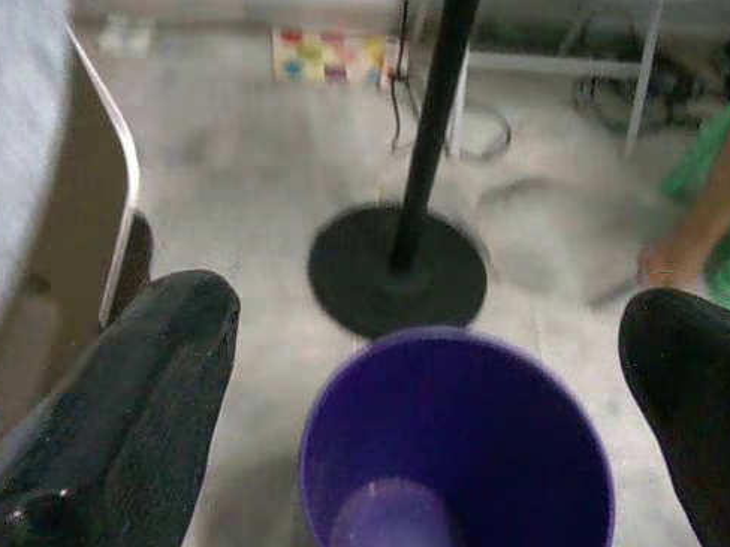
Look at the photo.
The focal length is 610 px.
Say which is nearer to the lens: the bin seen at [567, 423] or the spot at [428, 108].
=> The bin seen at [567, 423], I think.
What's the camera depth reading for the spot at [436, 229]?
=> The spot at [436, 229] sits about 103.4 centimetres away.
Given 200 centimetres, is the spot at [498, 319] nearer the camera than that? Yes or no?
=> Yes.
